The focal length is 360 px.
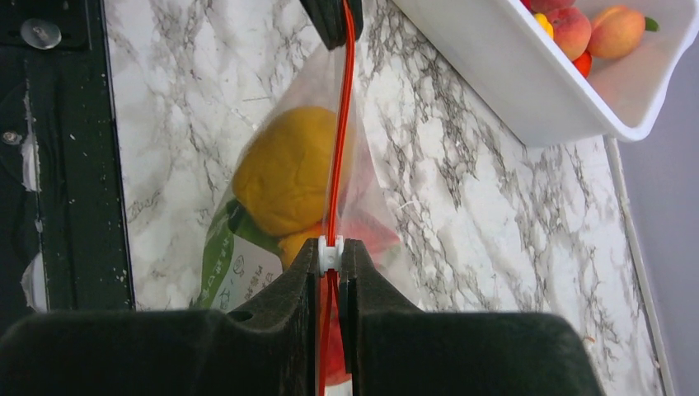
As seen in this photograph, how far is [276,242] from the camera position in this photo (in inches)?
7.27

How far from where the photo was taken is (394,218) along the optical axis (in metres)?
0.44

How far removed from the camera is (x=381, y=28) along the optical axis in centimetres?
47.0

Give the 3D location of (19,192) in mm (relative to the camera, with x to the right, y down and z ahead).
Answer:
(-290, -7, 307)

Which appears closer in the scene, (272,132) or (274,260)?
(274,260)

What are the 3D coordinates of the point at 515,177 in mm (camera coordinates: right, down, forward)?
(237, -33, 516)

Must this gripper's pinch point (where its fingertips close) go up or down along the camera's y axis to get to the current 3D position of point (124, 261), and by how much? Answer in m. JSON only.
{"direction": "down", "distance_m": 0.039}

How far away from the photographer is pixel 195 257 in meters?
0.35

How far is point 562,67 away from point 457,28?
131 mm

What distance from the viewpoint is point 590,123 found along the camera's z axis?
41.1cm

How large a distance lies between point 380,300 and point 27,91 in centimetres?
40.1

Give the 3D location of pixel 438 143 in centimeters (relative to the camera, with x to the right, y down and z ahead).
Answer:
(11.4, -7.6, 47.6)

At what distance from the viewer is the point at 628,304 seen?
0.56 metres

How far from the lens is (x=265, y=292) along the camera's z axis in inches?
3.44

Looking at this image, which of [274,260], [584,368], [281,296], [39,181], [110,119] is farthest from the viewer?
[110,119]

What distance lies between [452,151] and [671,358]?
20.32 inches

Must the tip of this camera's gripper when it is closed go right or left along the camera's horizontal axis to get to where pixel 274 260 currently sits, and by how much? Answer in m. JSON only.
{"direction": "left", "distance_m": 0.032}

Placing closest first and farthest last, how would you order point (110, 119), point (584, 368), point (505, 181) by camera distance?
point (584, 368) < point (110, 119) < point (505, 181)

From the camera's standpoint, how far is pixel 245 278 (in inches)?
7.20

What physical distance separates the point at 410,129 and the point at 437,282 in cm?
19.7

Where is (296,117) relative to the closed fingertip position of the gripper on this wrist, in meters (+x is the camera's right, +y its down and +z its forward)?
(-0.023, -0.063, 0.045)

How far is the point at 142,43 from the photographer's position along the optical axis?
363 millimetres

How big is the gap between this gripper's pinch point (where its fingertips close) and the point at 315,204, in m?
0.04

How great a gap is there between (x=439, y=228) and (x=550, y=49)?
9.15 inches

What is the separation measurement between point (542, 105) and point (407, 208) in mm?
208

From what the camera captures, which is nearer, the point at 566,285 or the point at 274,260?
the point at 274,260

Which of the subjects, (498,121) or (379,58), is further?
(498,121)
